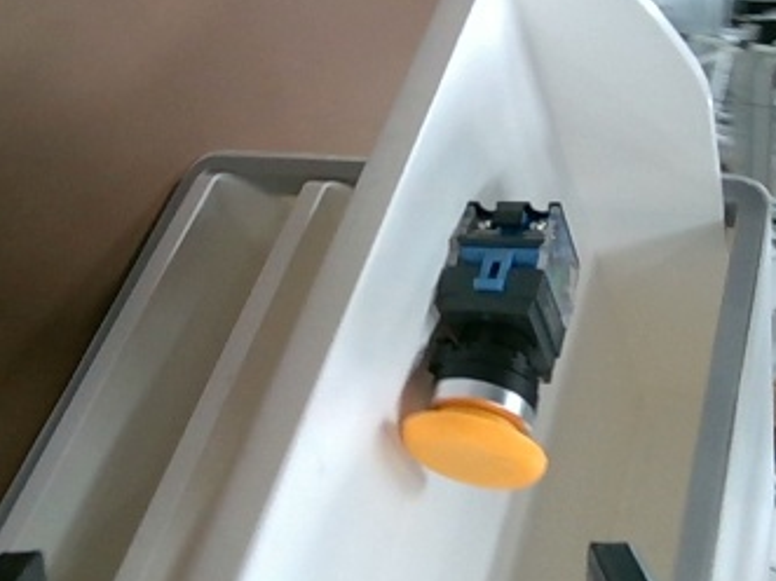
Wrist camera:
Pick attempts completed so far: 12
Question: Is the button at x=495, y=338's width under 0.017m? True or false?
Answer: False

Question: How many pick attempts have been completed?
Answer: 12 attempts

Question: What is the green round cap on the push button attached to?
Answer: The cap is orange-yellow, not green; it's attached to a black body.

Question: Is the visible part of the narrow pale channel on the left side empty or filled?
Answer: The visible part of the channel is empty.

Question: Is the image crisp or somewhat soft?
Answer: Somewhat soft

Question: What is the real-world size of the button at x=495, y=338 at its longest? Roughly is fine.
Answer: About 0.08m

